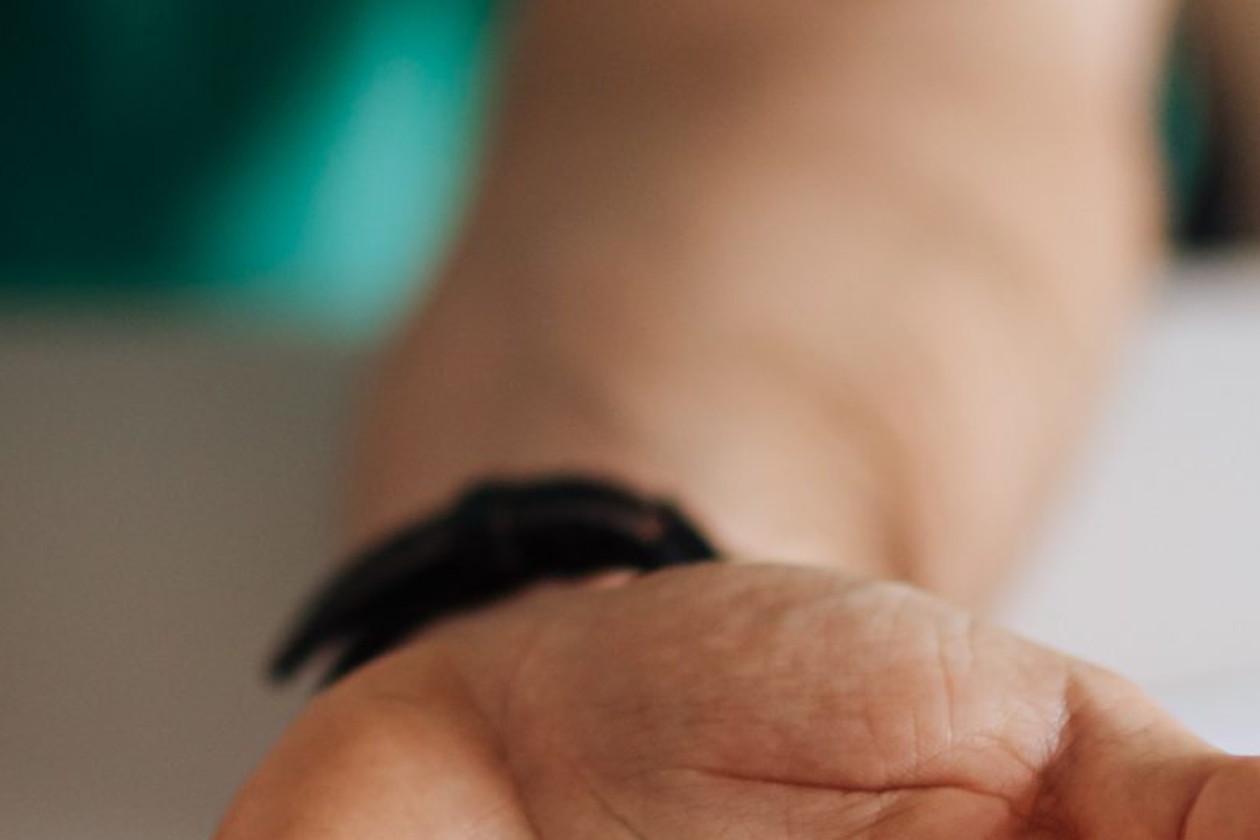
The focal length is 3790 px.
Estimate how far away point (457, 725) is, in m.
0.39
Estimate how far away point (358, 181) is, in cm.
69.5
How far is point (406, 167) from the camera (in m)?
0.70
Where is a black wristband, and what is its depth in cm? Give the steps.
Location: (484, 563)
Edges: (273, 661), (668, 504)
Span in the image = sqrt((668 - 273)**2 + (661 - 504)**2) = 425 px
Real span ~ 4.8 cm
Distance = focal length * real span / span in the image = 3790 * 4.8 / 425 = 42.8 cm
